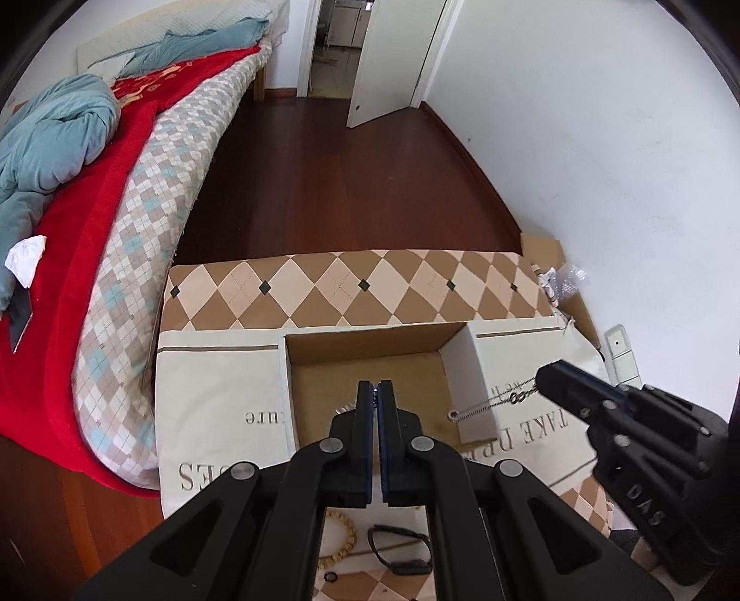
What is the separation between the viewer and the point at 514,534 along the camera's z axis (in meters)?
0.044

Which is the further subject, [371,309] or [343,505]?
[371,309]

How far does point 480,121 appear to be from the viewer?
1.224 m

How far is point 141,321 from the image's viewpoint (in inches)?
10.96

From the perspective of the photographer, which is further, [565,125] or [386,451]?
[565,125]

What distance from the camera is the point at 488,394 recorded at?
0.780ft

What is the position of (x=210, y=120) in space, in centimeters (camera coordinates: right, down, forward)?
(-41.2, -49.0, 50.9)

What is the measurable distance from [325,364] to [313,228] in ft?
2.562

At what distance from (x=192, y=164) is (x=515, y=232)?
1253 millimetres

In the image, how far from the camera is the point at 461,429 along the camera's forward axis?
0.283 m

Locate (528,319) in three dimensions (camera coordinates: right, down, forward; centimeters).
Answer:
(23.8, 0.9, 38.6)

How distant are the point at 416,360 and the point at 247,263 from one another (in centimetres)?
23.8

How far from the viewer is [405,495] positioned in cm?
6.5

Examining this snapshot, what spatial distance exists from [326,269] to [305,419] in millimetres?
182

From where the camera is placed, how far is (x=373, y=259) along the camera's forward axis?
0.371 m

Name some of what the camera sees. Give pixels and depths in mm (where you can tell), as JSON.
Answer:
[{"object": "small ring", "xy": [331, 577]}, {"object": "beaded bracelet", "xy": [342, 541]}, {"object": "black band", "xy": [398, 550]}, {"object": "diamond-patterned cloth", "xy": [352, 287], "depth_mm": 344}, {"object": "open cardboard box", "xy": [370, 365], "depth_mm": 302}, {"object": "bed", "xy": [138, 194]}]

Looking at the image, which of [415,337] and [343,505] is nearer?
[343,505]

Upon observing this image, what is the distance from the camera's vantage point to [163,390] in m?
0.236
